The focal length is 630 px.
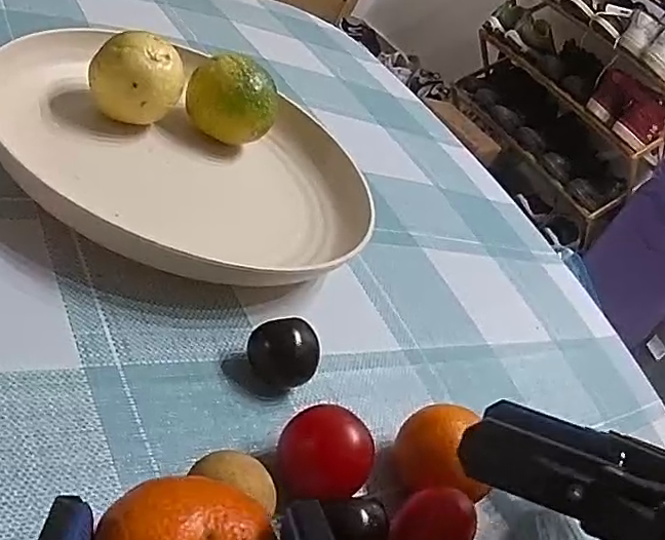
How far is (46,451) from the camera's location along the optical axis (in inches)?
6.30

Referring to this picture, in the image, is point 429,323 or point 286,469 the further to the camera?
point 429,323

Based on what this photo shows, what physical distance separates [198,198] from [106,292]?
8.2 cm

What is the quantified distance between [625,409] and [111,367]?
340 millimetres

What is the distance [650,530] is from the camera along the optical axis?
140 mm

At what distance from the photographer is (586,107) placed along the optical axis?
1.629 metres

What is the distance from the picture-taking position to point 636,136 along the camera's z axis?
5.063ft

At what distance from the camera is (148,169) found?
28.4cm

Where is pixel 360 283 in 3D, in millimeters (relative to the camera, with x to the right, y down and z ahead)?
(14, 7, 312)

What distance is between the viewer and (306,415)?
0.192 meters

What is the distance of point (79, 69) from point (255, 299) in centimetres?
16.6

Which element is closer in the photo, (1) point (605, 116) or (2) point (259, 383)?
(2) point (259, 383)

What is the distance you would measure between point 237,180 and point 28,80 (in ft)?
0.385

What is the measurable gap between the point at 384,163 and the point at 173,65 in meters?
0.199

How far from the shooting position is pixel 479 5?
224.0 cm

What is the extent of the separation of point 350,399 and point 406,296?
0.096 meters

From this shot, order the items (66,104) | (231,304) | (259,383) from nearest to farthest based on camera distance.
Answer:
1. (259,383)
2. (231,304)
3. (66,104)

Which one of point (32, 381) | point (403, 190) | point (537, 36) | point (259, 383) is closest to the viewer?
point (32, 381)

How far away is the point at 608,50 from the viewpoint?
1.651 meters

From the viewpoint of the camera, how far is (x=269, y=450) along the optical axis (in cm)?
20.5

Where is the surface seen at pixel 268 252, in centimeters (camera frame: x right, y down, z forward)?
(-2.9, -0.8, 28.4)

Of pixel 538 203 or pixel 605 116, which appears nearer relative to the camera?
pixel 605 116

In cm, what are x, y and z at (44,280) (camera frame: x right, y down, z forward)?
(-10.0, 0.2, 20.6)
